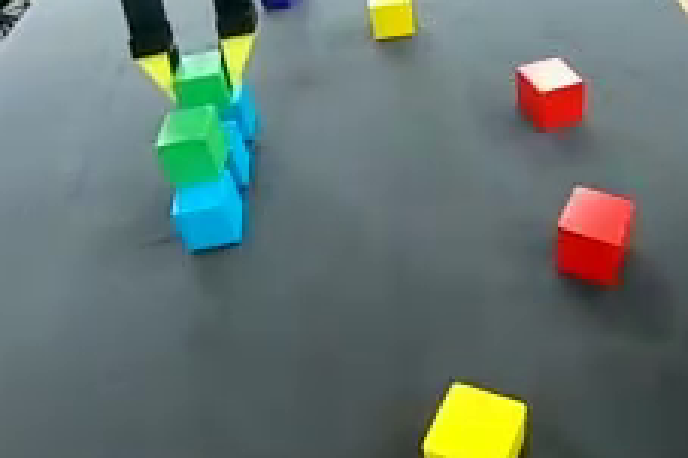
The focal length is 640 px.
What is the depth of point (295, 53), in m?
0.451
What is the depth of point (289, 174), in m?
0.368
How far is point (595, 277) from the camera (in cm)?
29.6
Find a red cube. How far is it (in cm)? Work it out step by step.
Position in the image: (592, 229)
Edges: (582, 277), (603, 194)
Size in pixels = √((603 - 582)² + (277 - 194)²) = 86 px
Actual size ≈ 4.0 cm
Depth = focal length · actual size / size in pixels = 640 · 4.0 / 86 = 29.8 cm
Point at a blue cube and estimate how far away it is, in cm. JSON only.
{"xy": [210, 210], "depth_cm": 31.8}
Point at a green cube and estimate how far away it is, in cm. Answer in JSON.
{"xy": [189, 134], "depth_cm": 30.6}
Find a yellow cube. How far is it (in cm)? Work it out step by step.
Position in the image: (471, 447)
Edges: (432, 426), (516, 454)
Size in pixels = √((516 - 432)² + (454 - 426)²) = 89 px
Actual size ≈ 3.2 cm
Depth = focal length · actual size / size in pixels = 640 · 3.2 / 89 = 23.0 cm
